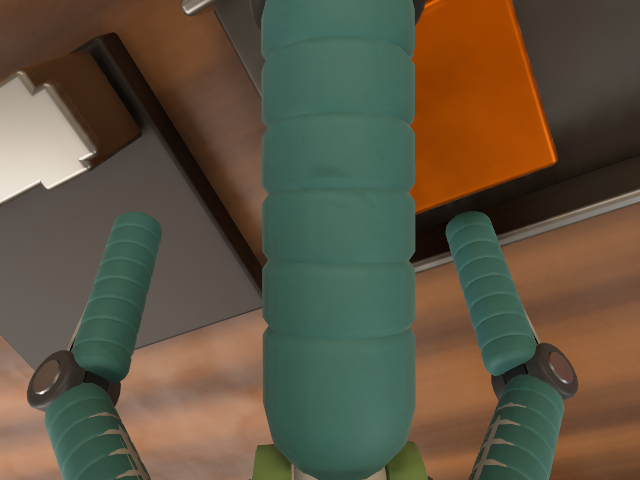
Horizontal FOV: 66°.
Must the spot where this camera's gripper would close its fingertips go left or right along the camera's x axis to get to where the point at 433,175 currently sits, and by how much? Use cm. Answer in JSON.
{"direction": "right", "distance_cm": 3.3}

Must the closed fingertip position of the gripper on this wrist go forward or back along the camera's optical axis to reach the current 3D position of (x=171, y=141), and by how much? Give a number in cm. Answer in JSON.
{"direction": "forward", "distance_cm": 5.5}

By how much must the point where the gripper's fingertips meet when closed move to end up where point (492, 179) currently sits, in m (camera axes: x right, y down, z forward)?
(0.048, 0.008, 0.000)

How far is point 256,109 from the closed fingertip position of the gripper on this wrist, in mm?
61

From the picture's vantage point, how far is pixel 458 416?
0.242 metres

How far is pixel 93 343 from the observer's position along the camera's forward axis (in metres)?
0.115

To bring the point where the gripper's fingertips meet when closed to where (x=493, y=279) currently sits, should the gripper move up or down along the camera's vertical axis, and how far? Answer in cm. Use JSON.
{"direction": "down", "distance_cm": 3.5}

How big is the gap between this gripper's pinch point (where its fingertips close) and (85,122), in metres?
0.069

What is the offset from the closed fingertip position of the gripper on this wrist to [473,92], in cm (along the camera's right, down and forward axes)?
(4.0, -1.2, -0.9)

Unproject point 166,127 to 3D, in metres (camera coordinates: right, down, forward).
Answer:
(-0.057, -0.042, 0.183)

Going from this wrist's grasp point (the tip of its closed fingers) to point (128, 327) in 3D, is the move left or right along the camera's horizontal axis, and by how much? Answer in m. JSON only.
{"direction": "left", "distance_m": 0.044}

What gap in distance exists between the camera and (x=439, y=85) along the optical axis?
0.120 metres

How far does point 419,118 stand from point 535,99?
27 mm

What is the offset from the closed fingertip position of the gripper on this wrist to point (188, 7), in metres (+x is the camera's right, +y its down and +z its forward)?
(-0.033, -0.039, 0.005)

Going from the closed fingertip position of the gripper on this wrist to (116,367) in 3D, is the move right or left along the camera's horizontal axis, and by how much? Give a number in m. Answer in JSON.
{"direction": "left", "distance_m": 0.045}

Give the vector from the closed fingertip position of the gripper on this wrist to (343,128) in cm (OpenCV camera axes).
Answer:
(0.5, 1.5, -9.0)

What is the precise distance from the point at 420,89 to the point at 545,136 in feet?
0.109

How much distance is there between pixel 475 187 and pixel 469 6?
0.145 feet

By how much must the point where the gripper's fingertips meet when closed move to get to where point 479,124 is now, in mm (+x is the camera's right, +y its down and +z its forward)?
(43, -5, -6)

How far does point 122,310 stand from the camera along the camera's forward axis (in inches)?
4.83
